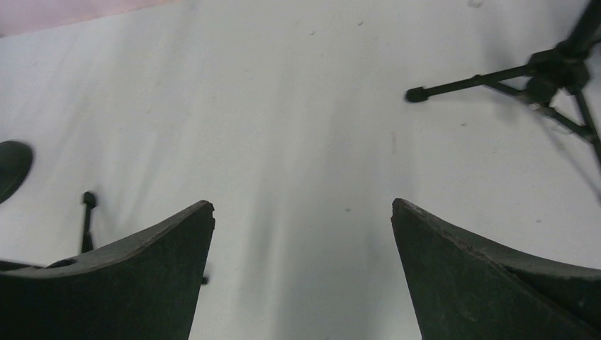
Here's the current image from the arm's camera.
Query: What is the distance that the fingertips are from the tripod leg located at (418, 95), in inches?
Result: 8.7 inches.
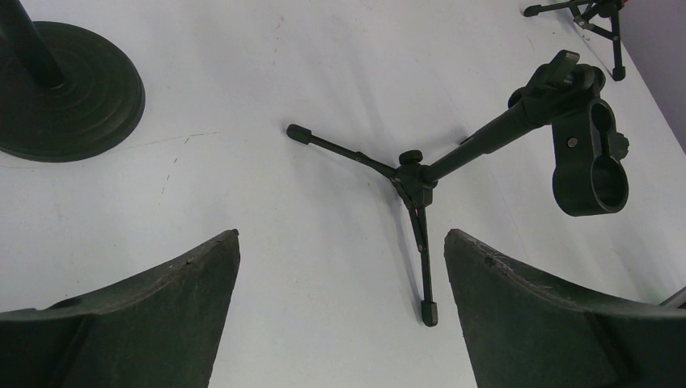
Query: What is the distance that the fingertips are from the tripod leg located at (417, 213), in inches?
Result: 6.9 inches.
